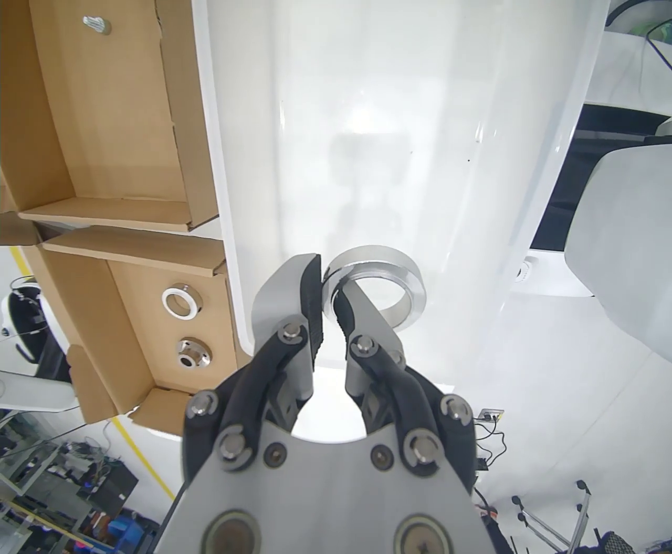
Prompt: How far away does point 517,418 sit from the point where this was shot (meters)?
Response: approx. 1.385m

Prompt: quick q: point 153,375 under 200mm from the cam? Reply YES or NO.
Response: NO

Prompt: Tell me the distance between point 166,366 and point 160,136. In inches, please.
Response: approx. 13.8in

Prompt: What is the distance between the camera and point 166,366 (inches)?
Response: approx. 16.1in

